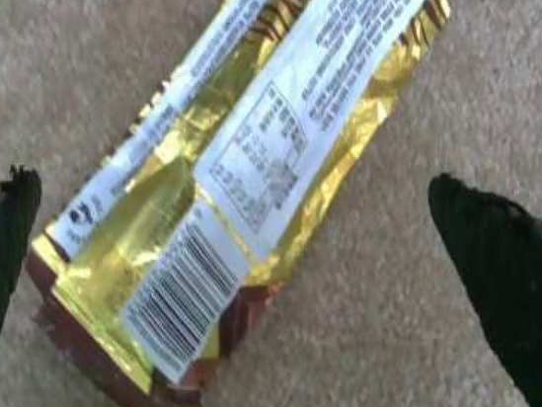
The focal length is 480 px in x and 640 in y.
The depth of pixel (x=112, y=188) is 15.7 cm.
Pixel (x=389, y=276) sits 19.1 cm from the camera.
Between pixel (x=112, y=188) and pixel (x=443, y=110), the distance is 13.4 cm.
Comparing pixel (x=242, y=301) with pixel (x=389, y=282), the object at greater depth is pixel (x=389, y=282).
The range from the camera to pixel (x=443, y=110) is 20.6 cm.
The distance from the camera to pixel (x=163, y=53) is 17.9 cm.
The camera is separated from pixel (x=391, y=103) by 19.1 cm.
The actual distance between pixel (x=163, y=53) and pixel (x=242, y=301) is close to 7.6 cm.
